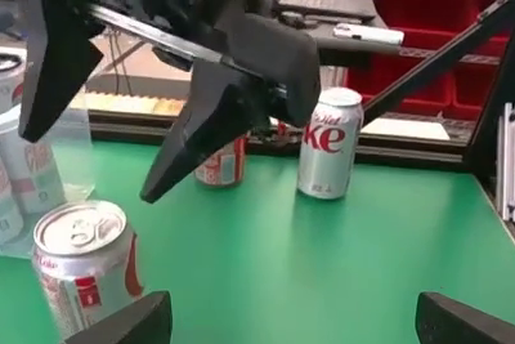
Subtracting the camera distance of the soda can at [84, 259] from that of the red can at [219, 173], is the result negative or positive?
=> positive
If you widened the canvas to add room next to the soda can at [84, 259] on the side away from the silver-and-red can at [334, 129], which edge would you extend, left or right?
=> left
If a tool must reach the soda can at [84, 259] from the side not facing the silver-and-red can at [334, 129], is that right or left, from the camera's view?
=> left
Starting at the camera, which would the arm touch after the longer straight move, the red can at [219, 173] or the soda can at [84, 259]?
=> the red can
